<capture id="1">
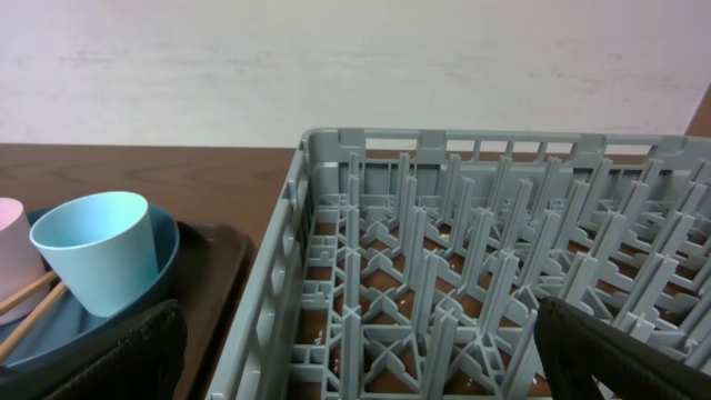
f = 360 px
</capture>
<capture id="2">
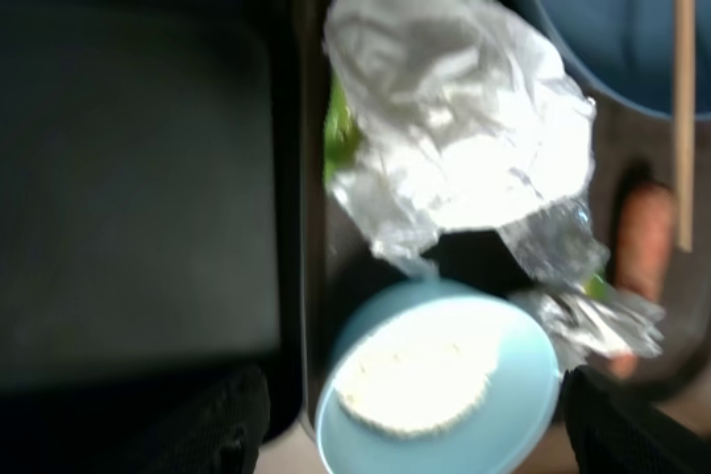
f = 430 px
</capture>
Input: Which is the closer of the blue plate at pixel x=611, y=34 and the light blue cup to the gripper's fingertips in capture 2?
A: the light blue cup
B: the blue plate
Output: A: the light blue cup
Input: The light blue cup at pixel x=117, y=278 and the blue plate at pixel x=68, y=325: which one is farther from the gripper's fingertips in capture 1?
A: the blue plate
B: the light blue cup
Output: A: the blue plate
